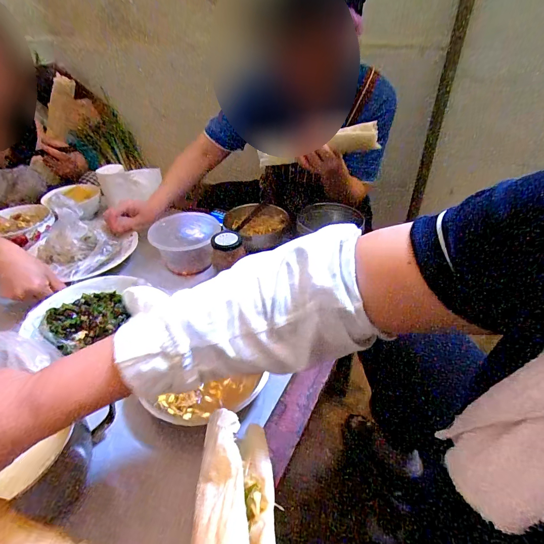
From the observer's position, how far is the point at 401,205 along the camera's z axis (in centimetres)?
100.2

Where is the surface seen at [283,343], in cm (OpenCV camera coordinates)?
(0.9, 5.8, 26.5)

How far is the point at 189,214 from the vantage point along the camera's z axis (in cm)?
72.2

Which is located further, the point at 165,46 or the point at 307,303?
the point at 165,46

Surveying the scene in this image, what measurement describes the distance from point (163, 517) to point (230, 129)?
2.654 ft

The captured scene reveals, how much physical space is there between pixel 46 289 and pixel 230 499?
0.55 meters

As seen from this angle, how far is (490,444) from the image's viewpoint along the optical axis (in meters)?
0.22

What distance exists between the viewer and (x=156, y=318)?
0.25 meters

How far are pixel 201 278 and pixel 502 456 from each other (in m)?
0.57

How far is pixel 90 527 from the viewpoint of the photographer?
0.35 m

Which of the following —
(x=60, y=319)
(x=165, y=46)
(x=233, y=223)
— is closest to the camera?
(x=60, y=319)

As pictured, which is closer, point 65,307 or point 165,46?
point 65,307

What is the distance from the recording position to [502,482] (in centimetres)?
20.2

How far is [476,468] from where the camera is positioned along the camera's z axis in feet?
0.73

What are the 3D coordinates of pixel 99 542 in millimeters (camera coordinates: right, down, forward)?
(-181, 283, 341)

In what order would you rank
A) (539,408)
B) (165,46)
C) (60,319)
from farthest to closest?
(165,46) > (60,319) > (539,408)

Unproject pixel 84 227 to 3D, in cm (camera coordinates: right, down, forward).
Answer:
(-40.2, -9.6, 70.0)

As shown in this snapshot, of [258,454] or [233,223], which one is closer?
[258,454]

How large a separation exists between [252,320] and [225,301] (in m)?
0.03

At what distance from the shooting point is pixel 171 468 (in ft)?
1.32

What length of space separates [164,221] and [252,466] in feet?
1.85

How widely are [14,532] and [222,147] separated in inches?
34.64

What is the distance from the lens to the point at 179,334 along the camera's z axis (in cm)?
24.6
